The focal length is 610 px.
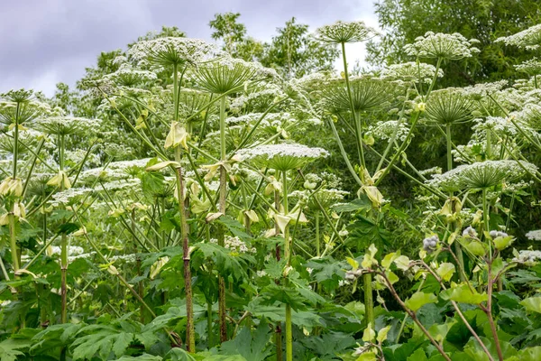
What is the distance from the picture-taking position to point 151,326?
8.89ft

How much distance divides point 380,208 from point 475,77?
845 cm

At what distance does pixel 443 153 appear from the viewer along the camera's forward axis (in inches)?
404

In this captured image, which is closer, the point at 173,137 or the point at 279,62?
the point at 173,137

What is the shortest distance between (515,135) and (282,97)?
200cm

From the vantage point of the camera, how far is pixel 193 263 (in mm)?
2643

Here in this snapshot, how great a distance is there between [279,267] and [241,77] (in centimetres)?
96

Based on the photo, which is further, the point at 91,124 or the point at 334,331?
the point at 91,124

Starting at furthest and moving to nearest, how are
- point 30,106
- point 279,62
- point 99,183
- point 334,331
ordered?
point 279,62 > point 99,183 > point 30,106 > point 334,331

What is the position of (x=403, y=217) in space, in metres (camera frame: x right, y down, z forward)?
(0.69, 0.19, 3.16)

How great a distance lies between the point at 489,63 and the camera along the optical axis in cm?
1077

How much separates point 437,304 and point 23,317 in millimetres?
2536

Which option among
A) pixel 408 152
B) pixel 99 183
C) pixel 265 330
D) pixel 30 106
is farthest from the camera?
pixel 408 152

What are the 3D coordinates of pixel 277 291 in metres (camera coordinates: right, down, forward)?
(0.03, 0.46, 2.54)

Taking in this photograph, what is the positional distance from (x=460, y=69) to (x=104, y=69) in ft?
30.9

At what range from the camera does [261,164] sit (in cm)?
321

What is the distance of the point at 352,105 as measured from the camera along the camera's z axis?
2.97 m

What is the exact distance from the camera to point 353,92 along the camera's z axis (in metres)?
3.14

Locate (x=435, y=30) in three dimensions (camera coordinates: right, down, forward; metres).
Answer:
(3.00, -2.72, 11.07)

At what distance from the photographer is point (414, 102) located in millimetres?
3207

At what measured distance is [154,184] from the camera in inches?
120

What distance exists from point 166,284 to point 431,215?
2010 mm
